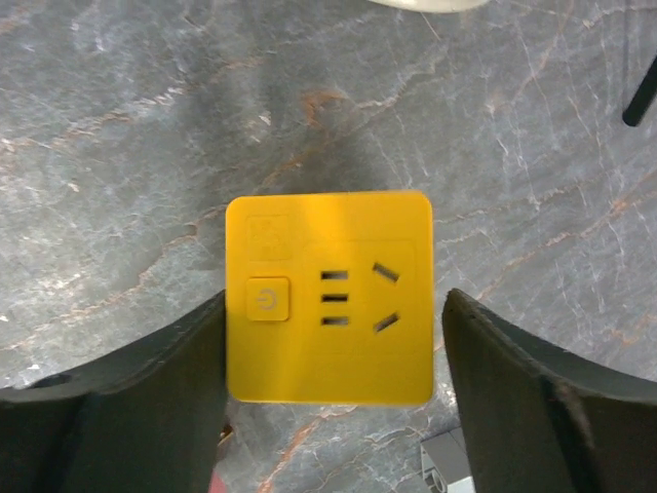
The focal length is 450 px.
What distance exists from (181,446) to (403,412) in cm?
17.0

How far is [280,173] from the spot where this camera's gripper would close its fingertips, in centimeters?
6.0

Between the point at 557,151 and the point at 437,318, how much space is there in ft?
0.336

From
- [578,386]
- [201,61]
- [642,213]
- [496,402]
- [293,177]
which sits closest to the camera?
[578,386]

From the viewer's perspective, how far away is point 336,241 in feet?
0.401

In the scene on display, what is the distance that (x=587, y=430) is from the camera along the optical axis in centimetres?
6.0

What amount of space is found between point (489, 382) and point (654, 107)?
206mm

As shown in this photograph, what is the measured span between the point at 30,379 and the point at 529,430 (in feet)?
0.609

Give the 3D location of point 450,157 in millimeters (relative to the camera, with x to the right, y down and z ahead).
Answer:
(55, -40, 198)

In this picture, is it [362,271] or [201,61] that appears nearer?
[362,271]

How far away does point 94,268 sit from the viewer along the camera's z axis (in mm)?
172

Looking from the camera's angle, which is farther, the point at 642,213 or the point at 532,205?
the point at 642,213

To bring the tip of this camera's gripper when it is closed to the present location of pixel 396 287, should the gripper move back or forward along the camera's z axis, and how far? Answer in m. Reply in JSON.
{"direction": "back", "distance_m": 0.029}

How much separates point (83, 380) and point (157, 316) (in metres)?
0.112

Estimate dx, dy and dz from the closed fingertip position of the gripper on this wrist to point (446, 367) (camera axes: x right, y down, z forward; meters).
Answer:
(0.060, 0.049, 0.092)

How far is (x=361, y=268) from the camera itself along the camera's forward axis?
12.1 cm

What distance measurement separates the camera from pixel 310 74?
0.556 feet

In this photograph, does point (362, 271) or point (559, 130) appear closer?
point (362, 271)

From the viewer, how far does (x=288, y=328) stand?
0.407ft

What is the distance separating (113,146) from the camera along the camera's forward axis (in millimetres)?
159

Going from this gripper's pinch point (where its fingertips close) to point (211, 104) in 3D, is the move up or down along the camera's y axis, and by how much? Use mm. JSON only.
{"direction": "up", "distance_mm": 69}

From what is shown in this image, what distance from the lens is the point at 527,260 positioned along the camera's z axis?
9.12 inches

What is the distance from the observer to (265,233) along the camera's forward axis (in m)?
0.126

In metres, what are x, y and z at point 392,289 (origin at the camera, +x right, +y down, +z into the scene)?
(0.018, 0.012, 0.120)

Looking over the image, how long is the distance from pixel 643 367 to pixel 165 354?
327mm

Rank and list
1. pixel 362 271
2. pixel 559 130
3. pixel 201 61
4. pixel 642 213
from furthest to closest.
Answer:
1. pixel 642 213
2. pixel 559 130
3. pixel 201 61
4. pixel 362 271

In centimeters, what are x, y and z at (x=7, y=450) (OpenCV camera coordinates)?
(-3.8, 2.4, 5.3)
